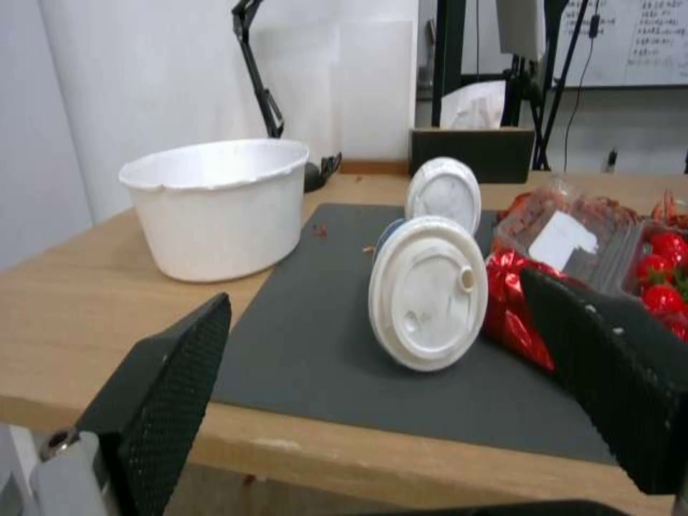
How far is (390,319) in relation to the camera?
0.250 metres

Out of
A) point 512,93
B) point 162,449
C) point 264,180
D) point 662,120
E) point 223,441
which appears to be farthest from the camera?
point 662,120

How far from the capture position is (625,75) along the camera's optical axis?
224.3 centimetres

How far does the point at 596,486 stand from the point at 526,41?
4.403 feet

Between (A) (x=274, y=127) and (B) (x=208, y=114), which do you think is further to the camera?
(B) (x=208, y=114)

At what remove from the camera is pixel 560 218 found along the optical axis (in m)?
0.424

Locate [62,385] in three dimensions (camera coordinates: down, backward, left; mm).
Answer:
(76, -284, 229)

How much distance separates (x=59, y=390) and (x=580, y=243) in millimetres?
517

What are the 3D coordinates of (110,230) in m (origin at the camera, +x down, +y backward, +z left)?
(-0.039, -0.560, 0.373)

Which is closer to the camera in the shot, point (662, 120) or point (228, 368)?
point (228, 368)

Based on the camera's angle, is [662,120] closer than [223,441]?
No

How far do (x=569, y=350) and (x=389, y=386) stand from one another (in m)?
0.179

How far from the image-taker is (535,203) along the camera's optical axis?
17.20 inches

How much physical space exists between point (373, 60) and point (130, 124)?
2.143 ft

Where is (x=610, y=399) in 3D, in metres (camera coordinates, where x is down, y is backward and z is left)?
(0.024, -0.080, -0.061)

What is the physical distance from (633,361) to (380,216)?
0.491m

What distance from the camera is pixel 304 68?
31.14 inches

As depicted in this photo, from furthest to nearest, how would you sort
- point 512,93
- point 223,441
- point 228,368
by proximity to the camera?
point 512,93, point 228,368, point 223,441

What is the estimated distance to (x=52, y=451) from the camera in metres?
0.061

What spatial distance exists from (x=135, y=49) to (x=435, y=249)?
919 mm

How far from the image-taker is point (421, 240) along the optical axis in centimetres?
25.0

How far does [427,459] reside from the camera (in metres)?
0.213

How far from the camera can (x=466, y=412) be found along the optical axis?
0.783 feet
